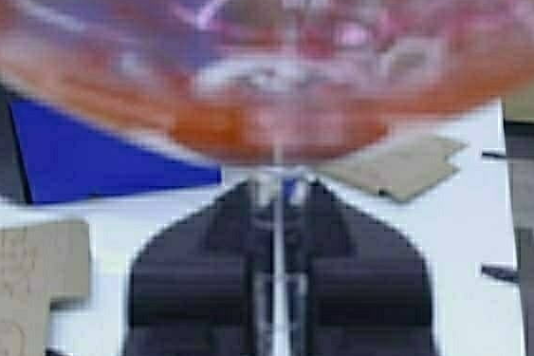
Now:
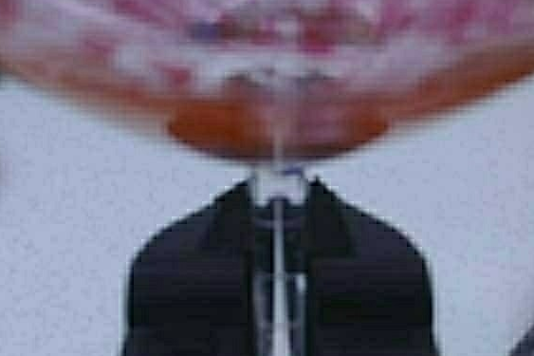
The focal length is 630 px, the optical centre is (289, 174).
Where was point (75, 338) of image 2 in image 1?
out of view
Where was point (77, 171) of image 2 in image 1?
out of view
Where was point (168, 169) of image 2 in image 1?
out of view
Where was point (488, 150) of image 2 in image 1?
out of view
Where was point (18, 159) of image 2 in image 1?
out of view
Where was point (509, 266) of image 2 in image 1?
out of view
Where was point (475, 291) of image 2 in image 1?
out of view
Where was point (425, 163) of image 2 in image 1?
out of view
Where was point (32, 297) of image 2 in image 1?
out of view
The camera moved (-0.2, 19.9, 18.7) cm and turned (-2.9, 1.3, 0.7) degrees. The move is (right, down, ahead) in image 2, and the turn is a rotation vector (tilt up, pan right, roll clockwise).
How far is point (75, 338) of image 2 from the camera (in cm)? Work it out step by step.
In image 1: out of view, so can't triangulate
Depth: about 29.1 cm
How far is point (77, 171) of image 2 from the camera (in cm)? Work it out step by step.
In image 1: out of view, so can't triangulate
Depth: about 43.4 cm
